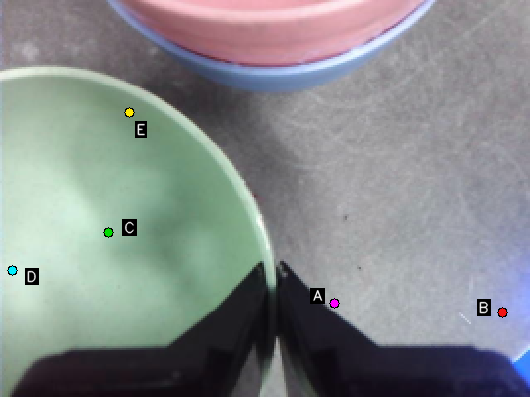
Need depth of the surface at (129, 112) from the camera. Approximately 13.3 cm.
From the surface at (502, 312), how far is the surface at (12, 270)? Approximately 23.2 cm.
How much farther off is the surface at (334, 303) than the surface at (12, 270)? Approximately 3.9 cm.
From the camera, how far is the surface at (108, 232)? Approximately 17.2 cm.
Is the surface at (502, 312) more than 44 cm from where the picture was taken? No.
